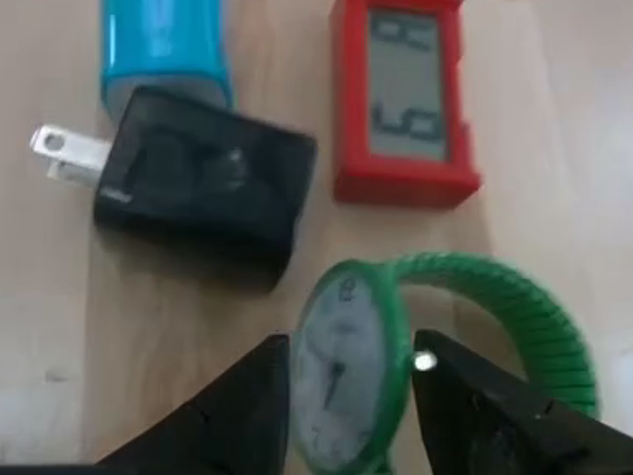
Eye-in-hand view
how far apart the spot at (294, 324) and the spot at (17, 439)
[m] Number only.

0.065

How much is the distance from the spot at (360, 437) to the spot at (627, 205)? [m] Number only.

0.121

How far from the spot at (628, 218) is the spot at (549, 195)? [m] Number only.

0.027

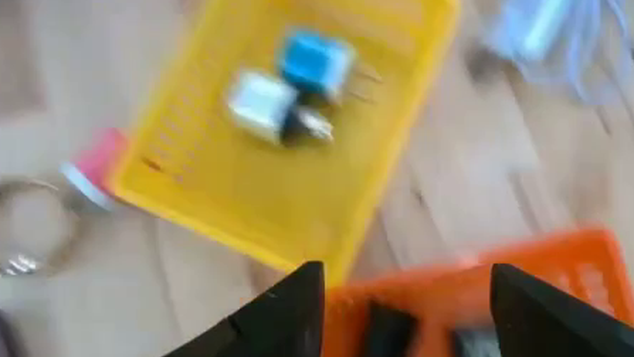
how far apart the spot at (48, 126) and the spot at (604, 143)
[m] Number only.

0.322

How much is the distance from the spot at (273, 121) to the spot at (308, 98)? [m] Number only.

0.027

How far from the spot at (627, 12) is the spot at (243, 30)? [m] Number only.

0.231

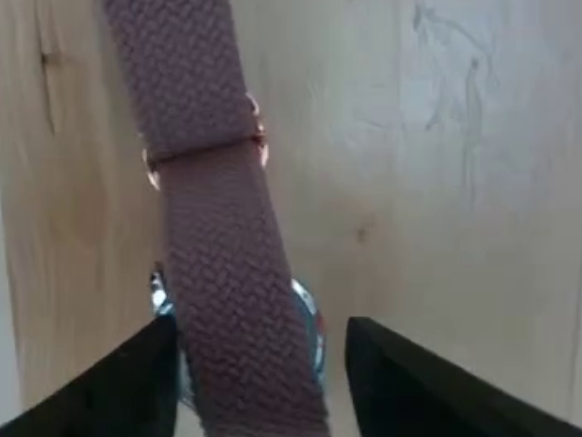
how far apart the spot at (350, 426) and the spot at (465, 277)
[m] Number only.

0.044

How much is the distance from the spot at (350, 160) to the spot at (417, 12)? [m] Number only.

0.033

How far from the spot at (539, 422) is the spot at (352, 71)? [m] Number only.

0.078

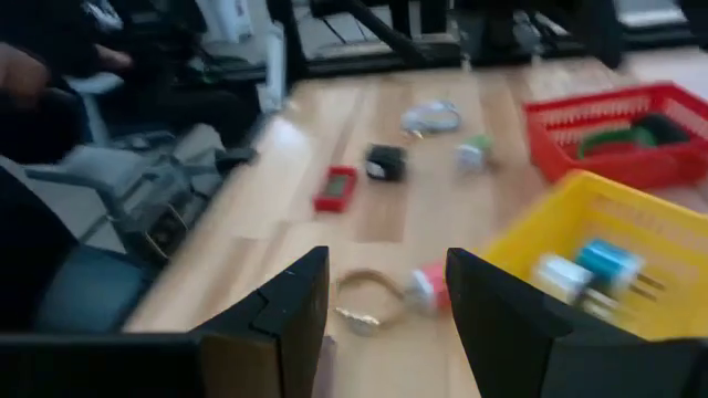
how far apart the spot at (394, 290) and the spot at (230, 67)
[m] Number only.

0.635

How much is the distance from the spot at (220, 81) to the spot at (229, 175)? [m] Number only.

0.341

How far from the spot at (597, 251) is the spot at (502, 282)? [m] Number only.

0.230

